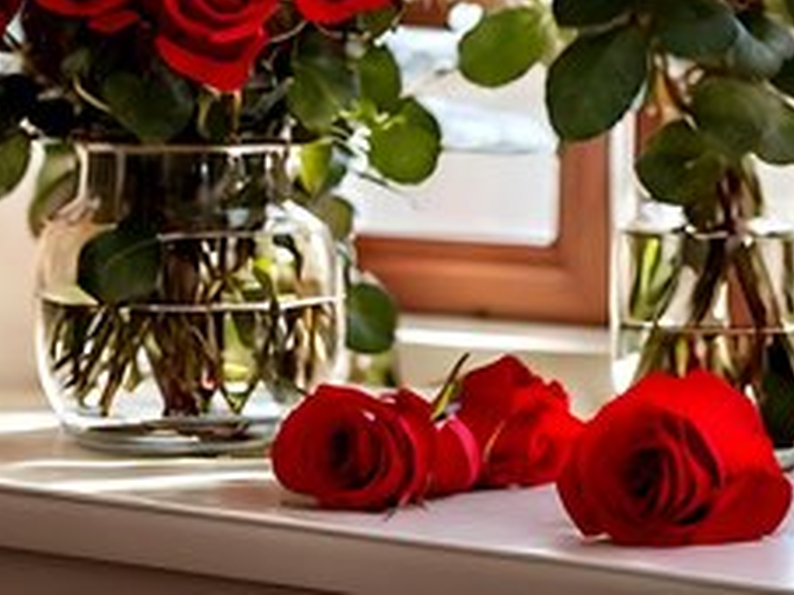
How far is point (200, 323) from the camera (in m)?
2.38
